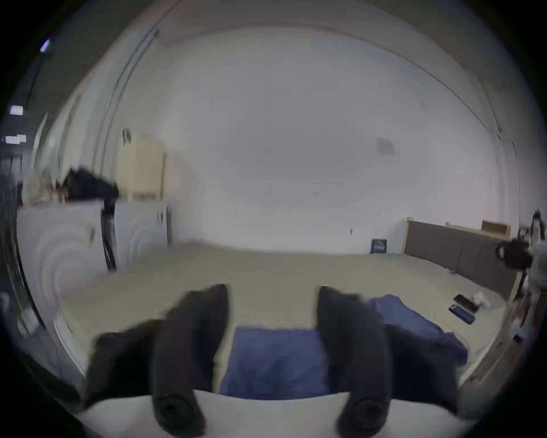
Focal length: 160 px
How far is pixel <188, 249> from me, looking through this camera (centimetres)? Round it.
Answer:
105 centimetres.
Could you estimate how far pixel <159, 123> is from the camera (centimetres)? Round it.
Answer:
119 centimetres.
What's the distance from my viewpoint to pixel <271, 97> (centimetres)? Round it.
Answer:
114 centimetres.
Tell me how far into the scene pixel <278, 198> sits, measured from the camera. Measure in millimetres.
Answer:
1248 millimetres.
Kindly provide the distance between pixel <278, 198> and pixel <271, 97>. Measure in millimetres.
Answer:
902 millimetres.
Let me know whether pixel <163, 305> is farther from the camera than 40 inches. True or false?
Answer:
False.
